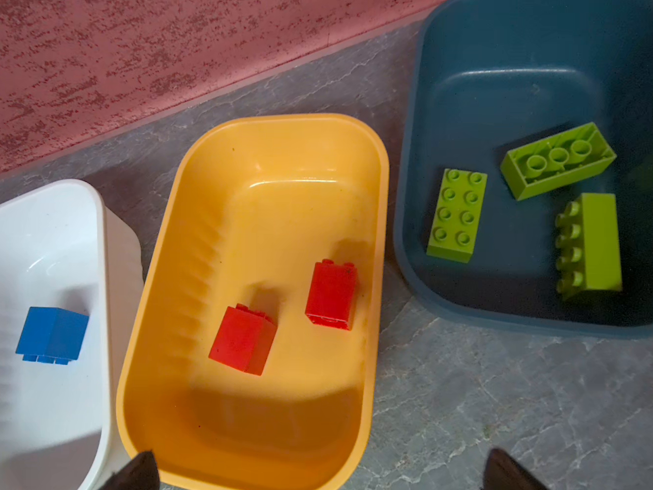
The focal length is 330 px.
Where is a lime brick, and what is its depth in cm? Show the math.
Location: (456, 215)
Opposite edges: (448, 259), (465, 170)
Apparent size = sqrt((465 - 448)**2 + (259 - 170)**2) = 91 px
Physical size ~ 6.8 cm
Depth = focal length * physical size / apparent size = 330 * 6.8 / 91 = 24.7 cm
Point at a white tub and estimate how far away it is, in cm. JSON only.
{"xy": [14, 443], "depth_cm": 28.7}
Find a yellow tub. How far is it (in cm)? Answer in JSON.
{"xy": [279, 184], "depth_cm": 30.8}
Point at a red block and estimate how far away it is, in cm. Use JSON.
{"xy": [240, 348], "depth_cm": 24.0}
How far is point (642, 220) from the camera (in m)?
0.216
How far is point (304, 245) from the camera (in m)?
0.289
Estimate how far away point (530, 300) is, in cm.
23.9
